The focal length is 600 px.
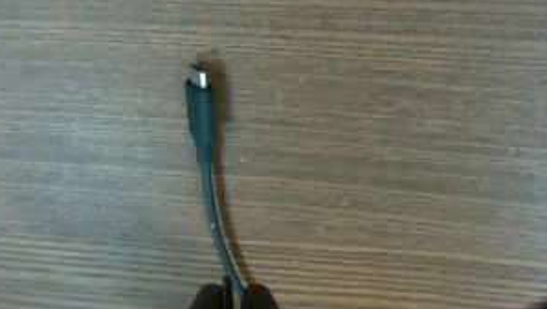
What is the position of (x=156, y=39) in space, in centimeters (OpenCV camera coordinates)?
(-4.1, -4.1, 20.6)

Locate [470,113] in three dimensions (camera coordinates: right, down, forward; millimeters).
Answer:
(68, -15, 211)

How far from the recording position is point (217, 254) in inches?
10.50

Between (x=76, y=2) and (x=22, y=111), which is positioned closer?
(x=76, y=2)

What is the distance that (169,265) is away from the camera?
0.899 feet

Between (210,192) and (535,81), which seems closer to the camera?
(535,81)

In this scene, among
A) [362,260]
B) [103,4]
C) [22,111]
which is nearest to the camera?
[103,4]

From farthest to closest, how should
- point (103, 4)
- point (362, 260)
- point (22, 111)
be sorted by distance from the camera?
point (362, 260) → point (22, 111) → point (103, 4)

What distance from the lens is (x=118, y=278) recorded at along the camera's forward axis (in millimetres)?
284

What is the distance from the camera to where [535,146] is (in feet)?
0.71

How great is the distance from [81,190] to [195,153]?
0.187 feet

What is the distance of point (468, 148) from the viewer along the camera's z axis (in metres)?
0.22

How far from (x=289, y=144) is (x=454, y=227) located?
74 millimetres

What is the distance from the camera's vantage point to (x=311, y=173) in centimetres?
23.4

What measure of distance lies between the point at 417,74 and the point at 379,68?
13mm

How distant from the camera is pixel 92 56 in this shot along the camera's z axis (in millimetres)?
213

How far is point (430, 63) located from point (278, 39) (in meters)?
0.05

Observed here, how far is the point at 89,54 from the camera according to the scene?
21.3cm

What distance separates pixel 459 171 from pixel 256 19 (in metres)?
0.10

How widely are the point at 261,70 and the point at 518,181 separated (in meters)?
0.10

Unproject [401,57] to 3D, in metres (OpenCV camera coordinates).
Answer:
(0.043, -0.033, 0.201)

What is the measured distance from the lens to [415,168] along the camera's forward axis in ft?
0.74
